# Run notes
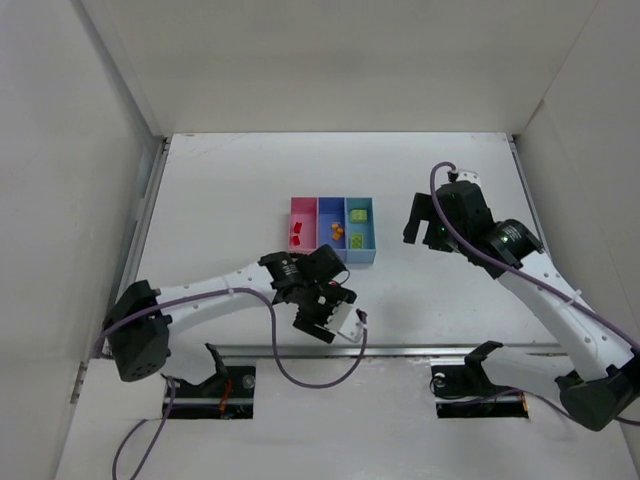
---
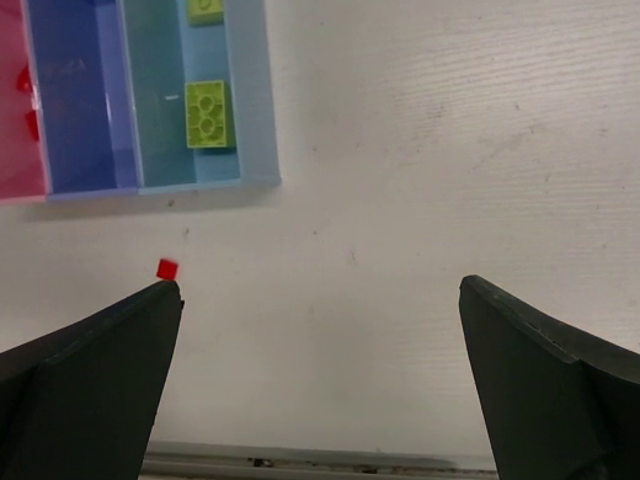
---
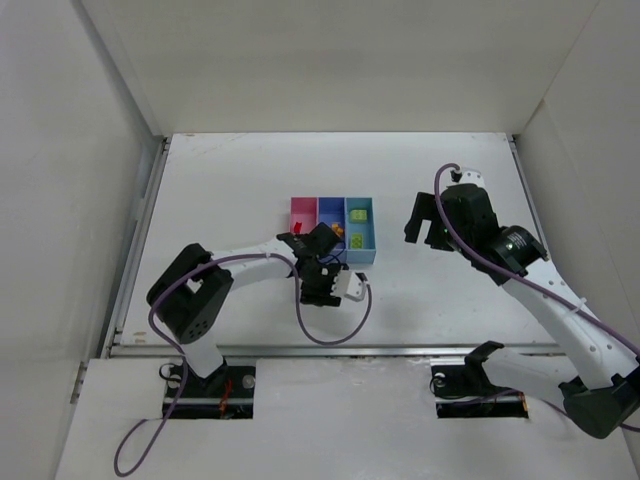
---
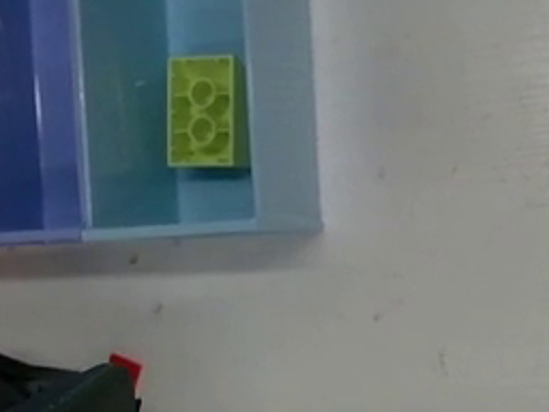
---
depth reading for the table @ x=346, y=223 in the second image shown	36.5 centimetres
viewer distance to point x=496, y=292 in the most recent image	35.3 centimetres
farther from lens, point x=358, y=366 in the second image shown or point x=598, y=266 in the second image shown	point x=358, y=366 in the second image shown
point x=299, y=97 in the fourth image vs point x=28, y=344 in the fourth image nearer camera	point x=299, y=97 in the fourth image
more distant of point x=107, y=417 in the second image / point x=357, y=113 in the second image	point x=357, y=113 in the second image
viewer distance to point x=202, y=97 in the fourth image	38.6 centimetres
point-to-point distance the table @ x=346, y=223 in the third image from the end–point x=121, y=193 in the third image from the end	15.8 centimetres
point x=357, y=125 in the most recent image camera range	38.1 centimetres
